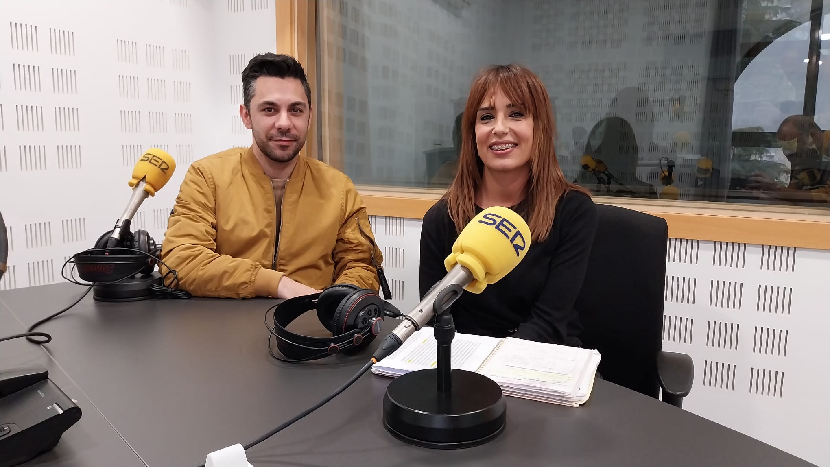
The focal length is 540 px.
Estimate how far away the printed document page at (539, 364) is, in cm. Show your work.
Edge pixels: (481, 365), (592, 381)
True span ~ 19.7 cm
Span in the image = sqrt((592 - 481)**2 + (381 - 365)**2) = 112 px
Distance from the camera = focal length * true span / span in the image = 540 * 19.7 / 112 = 95.0 cm
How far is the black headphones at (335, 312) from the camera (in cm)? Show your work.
Edge pixels: (270, 330), (400, 311)
True span ~ 26.2 cm
Span in the image = sqrt((400 - 270)**2 + (330 - 311)**2) = 131 px
Distance from the camera = focal length * true span / span in the image = 540 * 26.2 / 131 = 108.0 cm
